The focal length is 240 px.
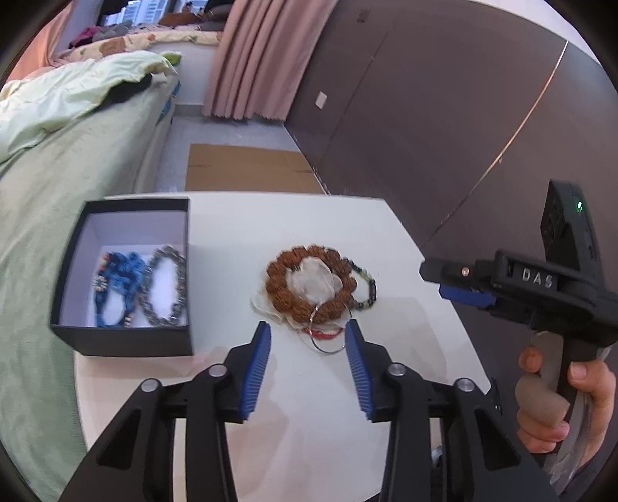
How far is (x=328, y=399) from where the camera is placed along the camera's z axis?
0.177 metres

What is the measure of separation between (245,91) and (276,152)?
0.501 metres

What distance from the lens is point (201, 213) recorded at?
0.249m

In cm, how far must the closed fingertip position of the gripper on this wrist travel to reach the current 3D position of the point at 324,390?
8.9

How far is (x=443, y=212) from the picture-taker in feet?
2.093

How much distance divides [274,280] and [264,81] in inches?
61.33

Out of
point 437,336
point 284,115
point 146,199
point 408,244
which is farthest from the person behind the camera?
point 284,115

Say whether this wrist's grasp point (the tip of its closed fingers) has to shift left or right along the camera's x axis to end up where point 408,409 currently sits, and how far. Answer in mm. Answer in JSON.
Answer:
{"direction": "right", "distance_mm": 29}

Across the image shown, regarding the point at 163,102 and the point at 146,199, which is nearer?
the point at 146,199

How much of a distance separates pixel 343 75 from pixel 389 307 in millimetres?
1237

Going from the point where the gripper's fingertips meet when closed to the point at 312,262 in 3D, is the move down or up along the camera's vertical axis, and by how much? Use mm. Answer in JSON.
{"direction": "up", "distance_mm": 37}

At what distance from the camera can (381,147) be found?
826 millimetres

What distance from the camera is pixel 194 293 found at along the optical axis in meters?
0.192

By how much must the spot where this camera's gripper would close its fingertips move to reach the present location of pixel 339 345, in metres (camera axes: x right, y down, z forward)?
(0.029, 0.041, 0.083)

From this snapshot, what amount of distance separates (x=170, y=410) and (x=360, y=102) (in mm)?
1172

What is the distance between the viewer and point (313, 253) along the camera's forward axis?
9.55 inches

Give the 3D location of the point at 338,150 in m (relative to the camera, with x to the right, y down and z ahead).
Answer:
(0.147, -0.556, 1.062)

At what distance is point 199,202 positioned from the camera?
0.258 metres

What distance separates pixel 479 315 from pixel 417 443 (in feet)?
2.281

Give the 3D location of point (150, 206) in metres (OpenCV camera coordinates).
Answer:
(-0.135, -0.049, 0.165)

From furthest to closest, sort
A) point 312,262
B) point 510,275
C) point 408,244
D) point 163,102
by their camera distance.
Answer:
point 163,102 > point 408,244 > point 312,262 > point 510,275

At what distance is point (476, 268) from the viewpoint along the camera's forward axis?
127 millimetres

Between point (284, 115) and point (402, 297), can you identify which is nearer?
point (402, 297)

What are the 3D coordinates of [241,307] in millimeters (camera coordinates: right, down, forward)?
(-59, 38, 202)

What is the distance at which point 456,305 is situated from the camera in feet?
2.041

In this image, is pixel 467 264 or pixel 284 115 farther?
pixel 284 115

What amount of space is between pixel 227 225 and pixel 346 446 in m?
0.251
